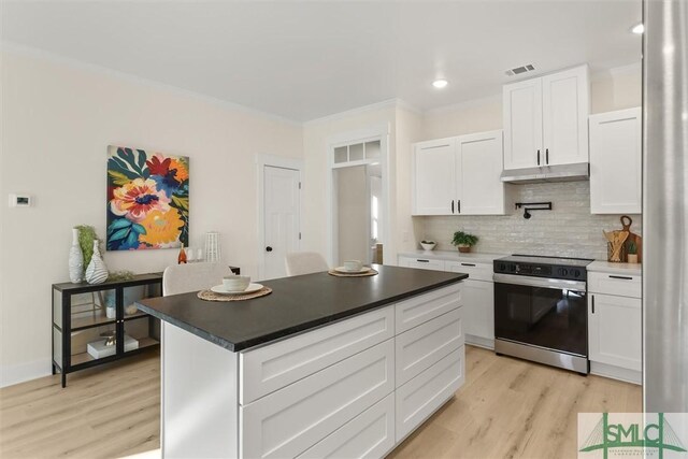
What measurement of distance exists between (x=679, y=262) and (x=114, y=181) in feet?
13.0

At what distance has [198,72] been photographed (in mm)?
3457

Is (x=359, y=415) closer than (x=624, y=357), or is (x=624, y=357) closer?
(x=359, y=415)

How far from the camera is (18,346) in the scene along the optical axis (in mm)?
2912

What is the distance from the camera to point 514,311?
334 cm

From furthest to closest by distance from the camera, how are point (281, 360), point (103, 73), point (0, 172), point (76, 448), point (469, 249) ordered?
point (469, 249)
point (103, 73)
point (0, 172)
point (76, 448)
point (281, 360)

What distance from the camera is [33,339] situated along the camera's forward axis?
117 inches

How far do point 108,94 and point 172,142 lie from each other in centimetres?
70

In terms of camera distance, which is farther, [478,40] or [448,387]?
[478,40]

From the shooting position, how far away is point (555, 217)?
3.74 m

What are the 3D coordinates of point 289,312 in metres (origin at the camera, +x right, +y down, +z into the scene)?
(-0.23, 0.36, 1.54)

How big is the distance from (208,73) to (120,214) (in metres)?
1.60

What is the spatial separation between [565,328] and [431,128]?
2843 millimetres

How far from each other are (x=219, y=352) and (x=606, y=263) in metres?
3.31

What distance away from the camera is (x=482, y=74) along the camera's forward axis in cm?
354

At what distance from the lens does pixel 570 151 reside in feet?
10.9

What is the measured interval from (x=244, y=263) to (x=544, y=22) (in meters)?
3.86

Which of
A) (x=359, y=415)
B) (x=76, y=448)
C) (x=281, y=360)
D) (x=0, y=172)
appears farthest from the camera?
(x=0, y=172)

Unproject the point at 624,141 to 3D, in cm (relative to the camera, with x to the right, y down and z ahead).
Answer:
(240, -76, 305)

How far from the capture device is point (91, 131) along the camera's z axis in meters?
3.28

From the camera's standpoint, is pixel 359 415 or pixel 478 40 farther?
pixel 478 40

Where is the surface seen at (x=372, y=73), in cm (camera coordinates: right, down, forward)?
(28, -154, 352)

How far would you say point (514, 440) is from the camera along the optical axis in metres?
2.12
